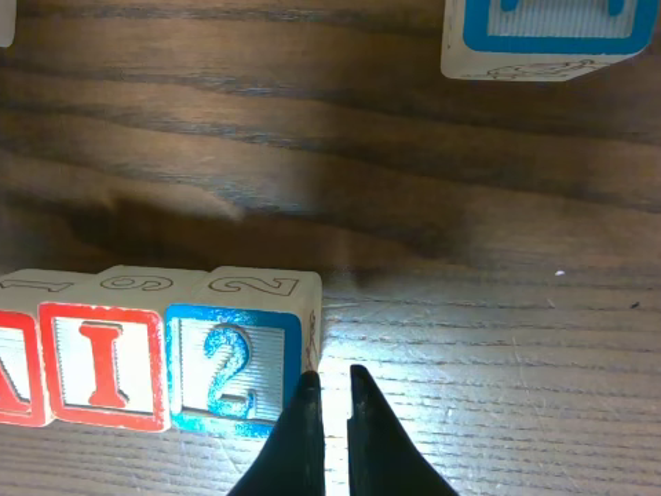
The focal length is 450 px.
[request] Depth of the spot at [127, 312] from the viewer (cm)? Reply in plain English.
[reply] The depth of the spot at [127, 312] is 9.3 cm.
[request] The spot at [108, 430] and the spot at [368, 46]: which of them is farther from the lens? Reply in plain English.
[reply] Of the pair the spot at [108, 430] and the spot at [368, 46], the one farther out is the spot at [108, 430].
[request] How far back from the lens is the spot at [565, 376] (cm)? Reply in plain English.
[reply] The spot at [565, 376] is at a depth of 11.7 cm.
